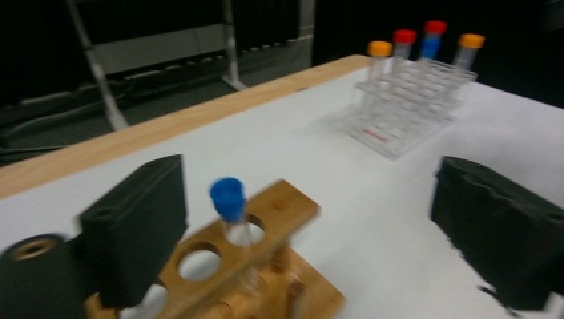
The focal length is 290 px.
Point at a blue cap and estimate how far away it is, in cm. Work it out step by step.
Position in the image: (226, 190)
Edge pixels: (224, 178), (232, 221)
Span in pixels = √((232 − 224)² + (221 − 178)²) = 44 px
Actual span ≈ 2.2 cm
Distance = focal length × actual span / span in pixels = 290 × 2.2 / 44 = 14.5 cm
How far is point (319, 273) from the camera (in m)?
0.219
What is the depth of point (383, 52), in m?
0.320
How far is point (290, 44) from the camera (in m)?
2.639
